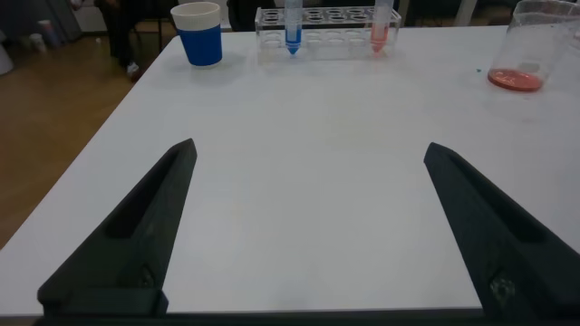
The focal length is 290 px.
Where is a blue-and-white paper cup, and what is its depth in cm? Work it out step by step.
Pixel: (196, 16)
Opposite edges: (180, 35), (220, 34)
Size in the image = sqrt((220 - 180)^2 + (35 - 34)^2) = 40 px
Actual size ≈ 6.4 cm
Depth = focal length * actual size / size in the image = 290 * 6.4 / 40 = 46.4 cm
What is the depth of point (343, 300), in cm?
21.6
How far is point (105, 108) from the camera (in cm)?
179.0
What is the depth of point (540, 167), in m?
0.311
